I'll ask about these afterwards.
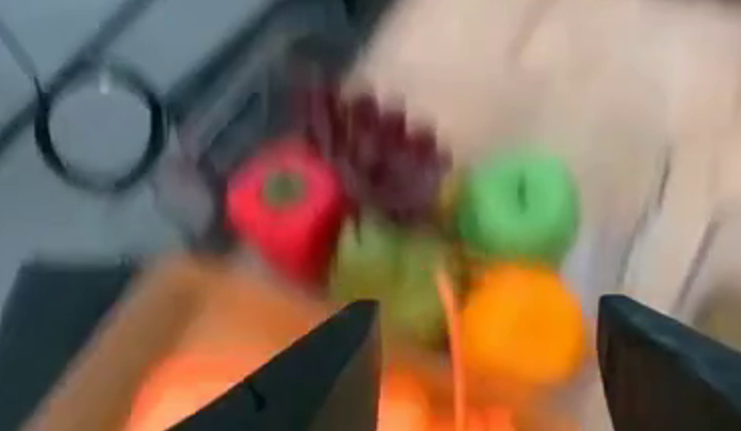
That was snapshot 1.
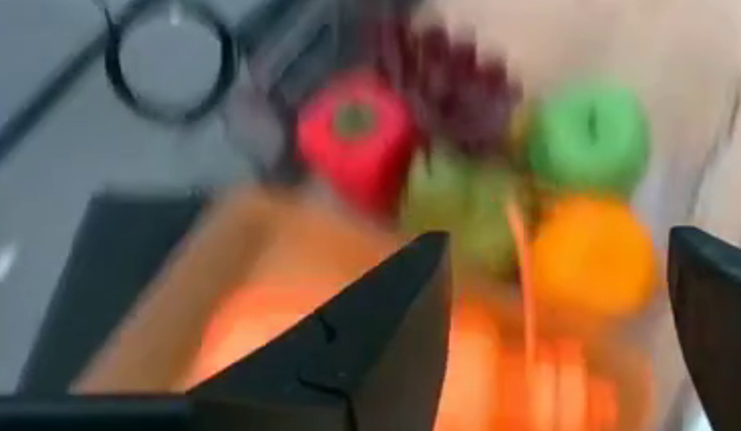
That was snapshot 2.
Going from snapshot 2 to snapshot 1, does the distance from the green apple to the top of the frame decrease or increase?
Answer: Increase
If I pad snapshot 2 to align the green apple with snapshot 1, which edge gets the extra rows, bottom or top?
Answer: Top
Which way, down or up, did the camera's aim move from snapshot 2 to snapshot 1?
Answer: Up
